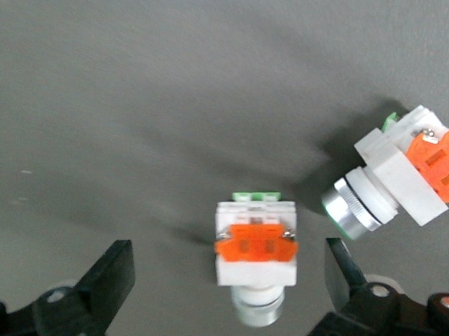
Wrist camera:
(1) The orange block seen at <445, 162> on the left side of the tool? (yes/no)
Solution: no
